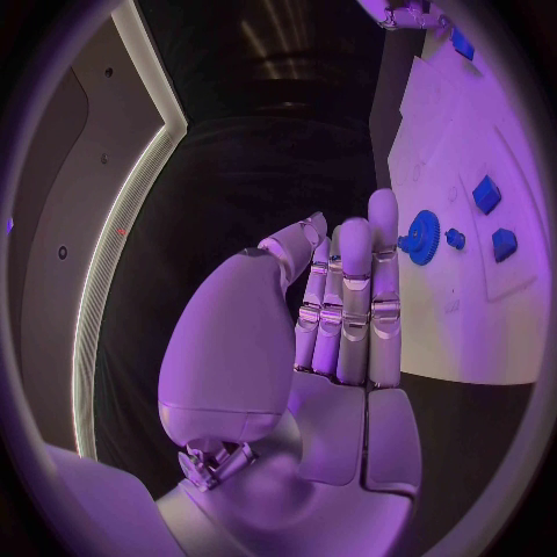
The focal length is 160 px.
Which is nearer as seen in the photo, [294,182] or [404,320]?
[404,320]

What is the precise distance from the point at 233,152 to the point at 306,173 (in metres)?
0.57

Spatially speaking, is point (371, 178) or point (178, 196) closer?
point (371, 178)

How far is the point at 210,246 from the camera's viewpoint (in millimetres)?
789

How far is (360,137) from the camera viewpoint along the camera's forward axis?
825 mm

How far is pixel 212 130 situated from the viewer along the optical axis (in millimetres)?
1134

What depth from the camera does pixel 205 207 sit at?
0.87 meters

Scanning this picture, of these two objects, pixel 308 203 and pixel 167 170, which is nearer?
pixel 308 203

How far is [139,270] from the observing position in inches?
33.56

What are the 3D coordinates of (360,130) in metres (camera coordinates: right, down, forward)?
(0.563, -0.839, 0.845)

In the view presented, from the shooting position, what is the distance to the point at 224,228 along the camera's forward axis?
802mm

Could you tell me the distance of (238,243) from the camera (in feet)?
2.51

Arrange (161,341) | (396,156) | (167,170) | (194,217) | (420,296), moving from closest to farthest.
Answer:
(420,296)
(396,156)
(161,341)
(194,217)
(167,170)

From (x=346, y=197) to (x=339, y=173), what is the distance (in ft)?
0.48

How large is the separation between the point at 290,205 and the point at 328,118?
2.417 feet

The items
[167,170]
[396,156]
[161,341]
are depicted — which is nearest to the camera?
[396,156]

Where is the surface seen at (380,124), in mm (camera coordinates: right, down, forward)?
(294, -365, 326)

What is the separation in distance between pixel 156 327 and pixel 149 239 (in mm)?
544

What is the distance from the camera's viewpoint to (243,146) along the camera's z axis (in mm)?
967

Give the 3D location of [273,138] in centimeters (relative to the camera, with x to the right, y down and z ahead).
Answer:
(-5.0, -77.7, 93.3)

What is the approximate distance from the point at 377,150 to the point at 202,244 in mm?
861

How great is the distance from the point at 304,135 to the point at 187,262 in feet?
3.24

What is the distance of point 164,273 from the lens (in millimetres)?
807
